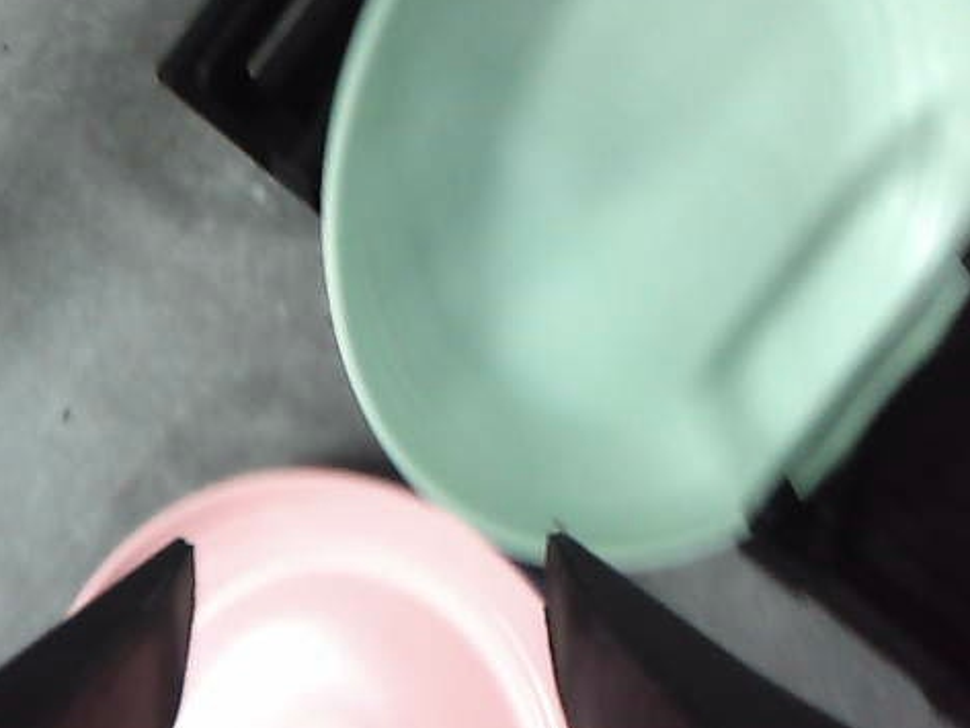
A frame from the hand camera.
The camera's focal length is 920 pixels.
### Lining up with the pale green plate at (665, 154) — what's the left/right and up/down move for the gripper in m?
right by 0.083 metres, up by 0.029 metres

### Q: in the end effector's frame, how should the end effector translate to align with the pink plate at (374, 698) in m?
right by 0.003 metres, down by 0.155 metres

### how far do the fingers have to go forward to get to the pink plate at (374, 698)
(Unit: m)
0.148 metres

### How far in front of the tool tip does the pale green plate at (665, 154) sit along the tool axis, ignoring sideways offset in m?
0.154 metres

